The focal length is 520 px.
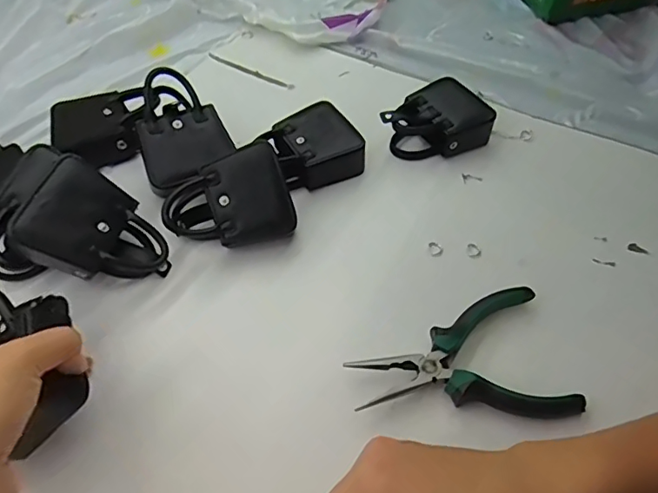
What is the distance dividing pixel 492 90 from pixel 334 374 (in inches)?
14.62

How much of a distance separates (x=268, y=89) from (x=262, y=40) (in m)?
0.076

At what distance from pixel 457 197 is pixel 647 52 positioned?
0.355 m

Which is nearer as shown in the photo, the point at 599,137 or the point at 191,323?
the point at 191,323

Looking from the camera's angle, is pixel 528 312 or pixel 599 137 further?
pixel 599 137

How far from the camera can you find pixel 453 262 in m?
0.432

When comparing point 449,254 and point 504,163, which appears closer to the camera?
point 449,254

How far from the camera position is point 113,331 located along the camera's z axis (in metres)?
0.393

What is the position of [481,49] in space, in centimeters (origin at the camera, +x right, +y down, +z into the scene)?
(18.5, -23.8, 62.2)

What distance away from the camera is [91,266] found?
1.258ft

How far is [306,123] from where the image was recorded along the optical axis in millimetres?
483

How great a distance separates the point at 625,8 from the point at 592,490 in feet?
2.212

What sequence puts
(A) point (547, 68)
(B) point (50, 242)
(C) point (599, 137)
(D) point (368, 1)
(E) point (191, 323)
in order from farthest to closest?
1. (D) point (368, 1)
2. (A) point (547, 68)
3. (C) point (599, 137)
4. (E) point (191, 323)
5. (B) point (50, 242)

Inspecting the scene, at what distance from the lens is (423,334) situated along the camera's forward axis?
0.392 meters

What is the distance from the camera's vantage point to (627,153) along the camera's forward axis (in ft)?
1.651

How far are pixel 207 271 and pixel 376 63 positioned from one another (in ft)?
1.066

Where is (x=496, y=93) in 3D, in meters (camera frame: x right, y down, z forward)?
(0.185, -0.169, 0.568)

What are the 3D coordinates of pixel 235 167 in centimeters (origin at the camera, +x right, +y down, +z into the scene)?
(-7.3, -6.2, 41.5)

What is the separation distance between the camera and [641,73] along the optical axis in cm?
60.6

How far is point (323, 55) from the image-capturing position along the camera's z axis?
24.06 inches

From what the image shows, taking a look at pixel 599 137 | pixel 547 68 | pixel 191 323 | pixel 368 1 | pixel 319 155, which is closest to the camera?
pixel 191 323

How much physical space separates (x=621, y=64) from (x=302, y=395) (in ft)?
1.774

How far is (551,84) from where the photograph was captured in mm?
567
